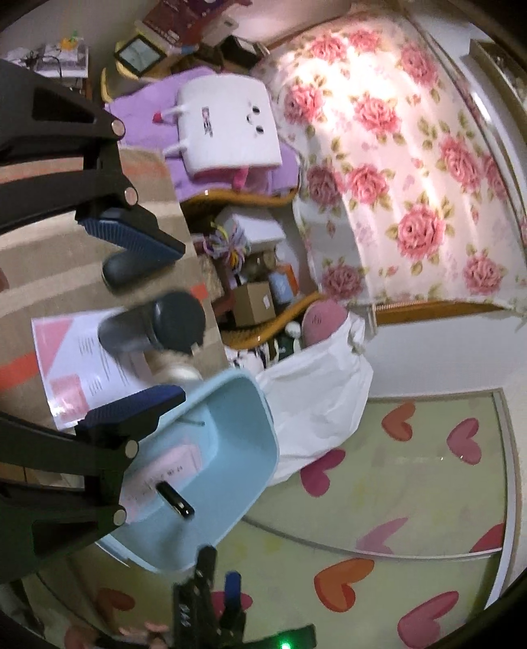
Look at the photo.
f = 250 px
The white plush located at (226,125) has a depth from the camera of 56 centimeters.
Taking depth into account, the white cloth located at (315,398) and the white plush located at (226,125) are 90 centimeters apart.
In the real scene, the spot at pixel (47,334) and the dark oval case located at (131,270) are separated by 18 centimeters, point to point.
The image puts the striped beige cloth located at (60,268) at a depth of 31 centimeters.
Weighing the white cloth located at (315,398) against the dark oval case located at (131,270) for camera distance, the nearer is the dark oval case.
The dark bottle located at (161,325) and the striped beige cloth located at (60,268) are 24 centimeters apart.
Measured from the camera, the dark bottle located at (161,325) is 23 centimeters away.
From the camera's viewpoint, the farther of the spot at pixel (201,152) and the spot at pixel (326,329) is the spot at pixel (326,329).
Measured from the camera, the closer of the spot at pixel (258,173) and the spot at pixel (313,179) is the spot at pixel (258,173).
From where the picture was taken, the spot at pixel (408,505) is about 49 centimeters away.
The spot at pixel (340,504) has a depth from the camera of 62 centimeters.
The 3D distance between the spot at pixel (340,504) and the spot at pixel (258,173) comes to 112 centimeters.
